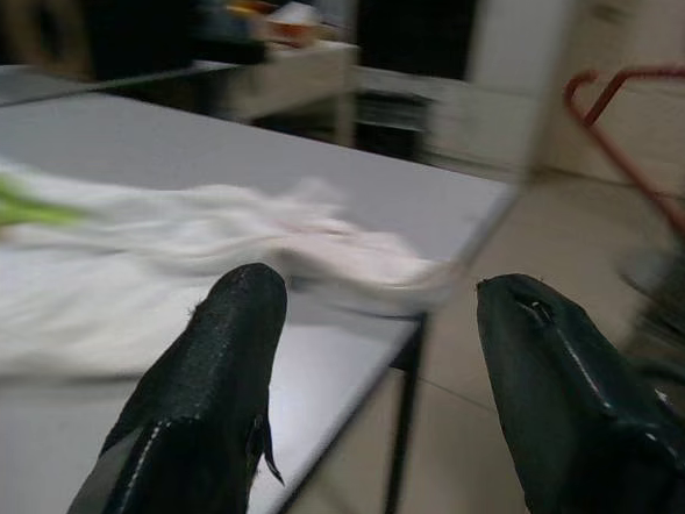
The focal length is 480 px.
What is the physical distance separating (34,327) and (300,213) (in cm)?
19.6

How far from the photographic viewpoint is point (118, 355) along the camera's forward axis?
0.838ft

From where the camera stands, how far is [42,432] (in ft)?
0.712

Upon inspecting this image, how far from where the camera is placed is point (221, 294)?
83 millimetres

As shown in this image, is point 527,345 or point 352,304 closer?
point 527,345

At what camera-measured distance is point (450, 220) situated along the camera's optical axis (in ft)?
1.436

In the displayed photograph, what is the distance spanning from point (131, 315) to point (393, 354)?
0.524 feet

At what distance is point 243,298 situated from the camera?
83 millimetres

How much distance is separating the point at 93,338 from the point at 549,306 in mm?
258

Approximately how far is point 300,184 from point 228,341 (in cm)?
42.5

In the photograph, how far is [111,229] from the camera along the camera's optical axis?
342mm

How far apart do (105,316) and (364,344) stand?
157 mm

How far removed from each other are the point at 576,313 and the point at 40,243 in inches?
14.46

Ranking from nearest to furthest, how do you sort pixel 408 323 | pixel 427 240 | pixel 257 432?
pixel 257 432
pixel 408 323
pixel 427 240

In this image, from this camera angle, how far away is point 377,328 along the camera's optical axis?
0.289 metres

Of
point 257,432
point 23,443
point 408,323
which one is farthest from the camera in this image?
point 408,323

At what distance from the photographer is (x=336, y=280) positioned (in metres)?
0.303

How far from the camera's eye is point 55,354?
0.816 feet

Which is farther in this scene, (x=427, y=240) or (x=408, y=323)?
(x=427, y=240)

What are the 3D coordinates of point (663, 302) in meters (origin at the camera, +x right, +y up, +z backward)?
(0.582, -0.084, -0.847)

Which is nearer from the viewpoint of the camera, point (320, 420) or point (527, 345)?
point (527, 345)

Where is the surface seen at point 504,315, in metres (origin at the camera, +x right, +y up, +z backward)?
(0.030, -0.011, -0.087)

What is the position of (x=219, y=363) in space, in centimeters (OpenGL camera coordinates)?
(-1.7, -1.5, -6.5)
